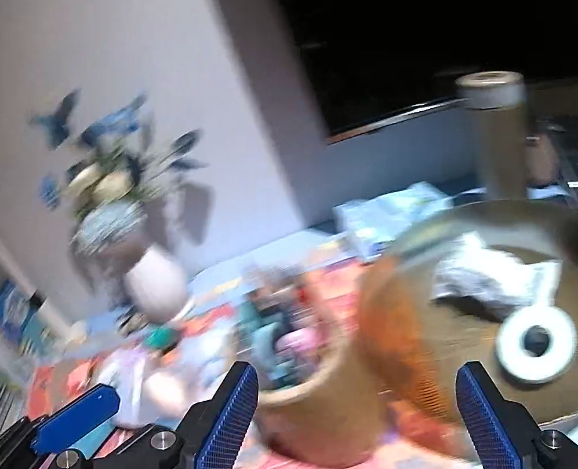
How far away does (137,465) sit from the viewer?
0.063 meters

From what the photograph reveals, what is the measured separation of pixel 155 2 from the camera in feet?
1.432

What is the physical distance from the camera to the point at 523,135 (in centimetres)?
34.6

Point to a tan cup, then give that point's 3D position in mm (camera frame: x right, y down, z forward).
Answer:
(318,409), at (16, 111, 209)

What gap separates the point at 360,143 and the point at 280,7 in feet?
0.849

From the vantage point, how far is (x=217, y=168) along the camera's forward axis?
578mm

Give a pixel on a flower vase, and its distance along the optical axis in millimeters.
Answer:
[156,278], 524 millimeters

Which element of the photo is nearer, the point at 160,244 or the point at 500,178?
the point at 500,178

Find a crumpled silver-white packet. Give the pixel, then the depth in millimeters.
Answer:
[489, 277], 297 millimeters

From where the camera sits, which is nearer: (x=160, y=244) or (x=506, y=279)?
(x=506, y=279)

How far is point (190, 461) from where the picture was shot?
0.066m

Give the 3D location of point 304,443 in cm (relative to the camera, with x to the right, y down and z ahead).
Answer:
(0.6, 15.5, 23.6)

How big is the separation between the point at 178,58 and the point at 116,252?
301mm

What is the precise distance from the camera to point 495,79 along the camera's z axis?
1.070ft

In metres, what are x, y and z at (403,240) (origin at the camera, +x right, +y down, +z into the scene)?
(0.123, 0.006, 0.372)

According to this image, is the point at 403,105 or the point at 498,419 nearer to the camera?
the point at 498,419

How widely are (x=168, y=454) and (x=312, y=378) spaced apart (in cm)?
15.0

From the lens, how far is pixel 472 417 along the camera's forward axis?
81mm

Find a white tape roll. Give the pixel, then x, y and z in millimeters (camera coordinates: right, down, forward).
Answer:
[535,343], at (208, 90, 241)

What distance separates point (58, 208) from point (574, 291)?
83.6cm

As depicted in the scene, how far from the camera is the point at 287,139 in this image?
55.1 centimetres

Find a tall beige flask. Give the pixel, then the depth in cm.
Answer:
[501,136], 35.1 cm

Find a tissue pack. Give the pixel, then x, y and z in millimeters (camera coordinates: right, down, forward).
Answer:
[396, 212], at (135, -30, 439)
